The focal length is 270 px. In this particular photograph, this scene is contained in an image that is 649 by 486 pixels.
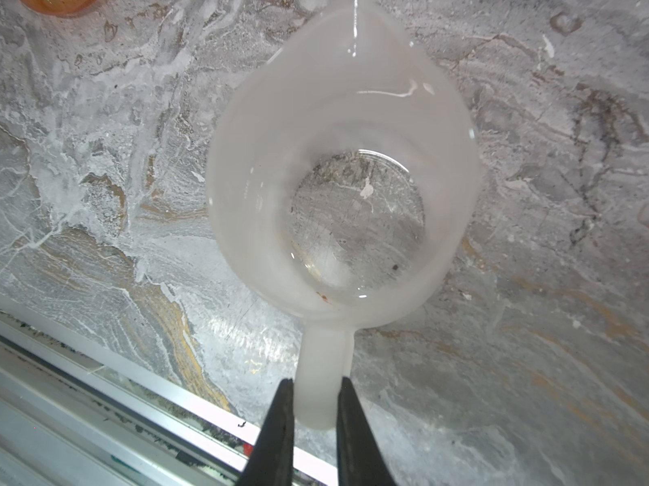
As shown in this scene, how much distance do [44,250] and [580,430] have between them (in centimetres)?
34.7

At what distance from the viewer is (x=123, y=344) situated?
18.0cm

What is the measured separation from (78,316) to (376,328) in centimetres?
20.7

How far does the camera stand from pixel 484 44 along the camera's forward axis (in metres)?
0.153

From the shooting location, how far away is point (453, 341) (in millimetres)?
146

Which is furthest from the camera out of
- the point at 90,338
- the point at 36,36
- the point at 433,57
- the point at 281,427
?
the point at 36,36

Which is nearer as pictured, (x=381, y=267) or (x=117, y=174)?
(x=381, y=267)

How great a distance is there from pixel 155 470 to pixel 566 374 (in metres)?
0.242

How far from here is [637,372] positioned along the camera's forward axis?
0.435ft

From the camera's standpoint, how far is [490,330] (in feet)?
0.472

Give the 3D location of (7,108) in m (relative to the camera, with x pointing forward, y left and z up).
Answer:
(0.214, 0.265, 0.106)

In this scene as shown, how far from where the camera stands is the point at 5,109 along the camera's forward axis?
0.215 meters

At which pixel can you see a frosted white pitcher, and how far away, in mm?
(339, 168), 161 mm

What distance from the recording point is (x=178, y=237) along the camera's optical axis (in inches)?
7.02

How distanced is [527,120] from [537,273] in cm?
7.6

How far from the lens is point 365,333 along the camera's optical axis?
15.4cm

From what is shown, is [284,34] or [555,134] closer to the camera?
[555,134]

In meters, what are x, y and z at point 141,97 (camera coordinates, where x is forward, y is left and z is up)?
(0.191, 0.134, 0.099)
